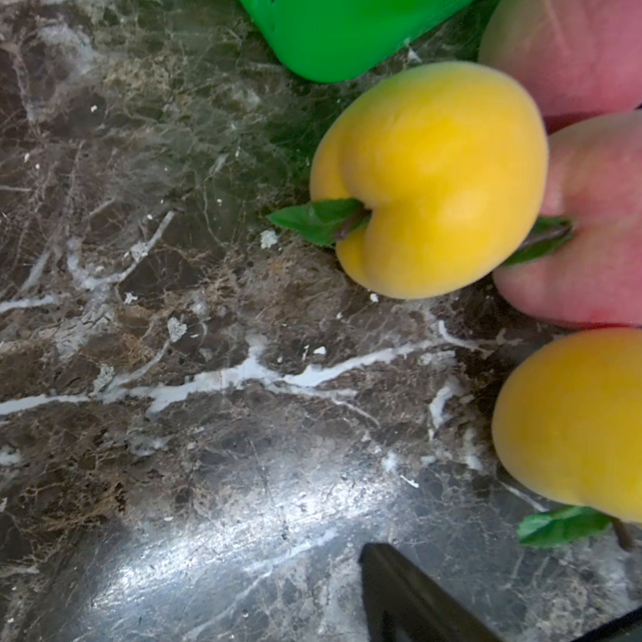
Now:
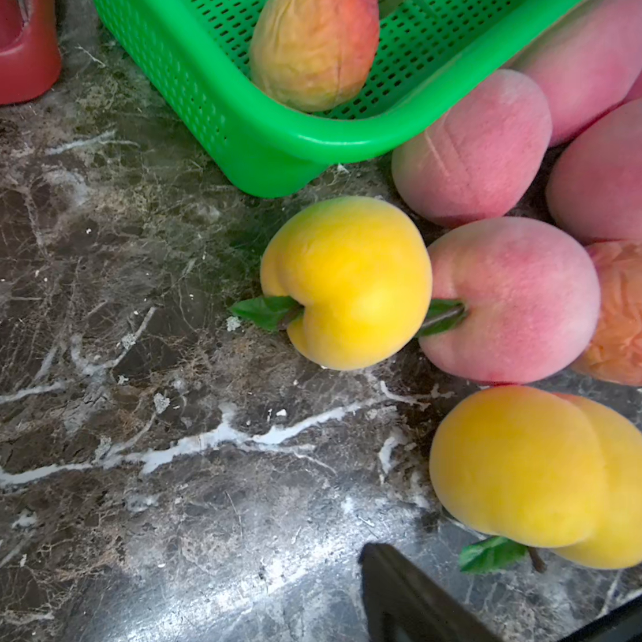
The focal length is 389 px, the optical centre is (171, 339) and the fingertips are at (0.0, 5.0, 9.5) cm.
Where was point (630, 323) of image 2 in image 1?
out of view
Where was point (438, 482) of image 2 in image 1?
[504, 441]
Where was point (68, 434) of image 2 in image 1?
[61, 359]
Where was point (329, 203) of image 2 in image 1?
[418, 70]
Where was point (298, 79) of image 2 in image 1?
out of view
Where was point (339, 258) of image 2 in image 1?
[438, 135]
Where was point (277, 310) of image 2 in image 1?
[330, 220]
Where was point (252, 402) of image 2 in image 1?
[286, 336]
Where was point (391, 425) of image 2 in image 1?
[447, 373]
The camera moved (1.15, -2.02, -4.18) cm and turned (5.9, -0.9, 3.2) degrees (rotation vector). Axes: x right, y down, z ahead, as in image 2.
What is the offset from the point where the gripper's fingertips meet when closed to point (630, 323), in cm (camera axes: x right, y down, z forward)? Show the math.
Match in image 1: out of view, so can't triangulate
Depth ≈ 19.8 cm
Right of the camera = (x − centre x) × depth ÷ focal length = (630 − 171) × 19.8 ÷ 389 = 23.4 cm
Down from the camera = (y − centre y) × depth ÷ focal length = (323 − 339) × 19.8 ÷ 389 = -0.8 cm
Offset = (right, down, depth) − fingertips = (23.4, -0.8, 19.8) − (0.0, 5.0, 9.5) = (23.4, -5.8, 10.3) cm
Between the fingers? no
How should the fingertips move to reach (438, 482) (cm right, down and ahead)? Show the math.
Match in image 1: (504, 441)
Lens distortion: small
With the camera's turn undone = (504, 441) rotated by (-5.9, 0.9, -3.2) degrees = (532, 467)
Shift in x = 532 − 438 = 94 px
Pixels from centre = 532 − 171 = 361 px
Depth = (focal length × move right − pixels from centre × move ahead) ÷ shift = (389 × 1.15 − 361 × (-4.18)) ÷ 94 = (447.35 − (-1508.98)) ÷ 94 = 1956.33 ÷ 94 = 20.8 cm
Right of the camera ≈ 14.3 cm
Down from the camera ≈ 7.2 cm
Offset = (right, down, depth) − fingertips = (14.3, 7.2, 20.8) − (0.0, 5.0, 9.5) = (14.3, 2.2, 11.3) cm
Between the fingers? no
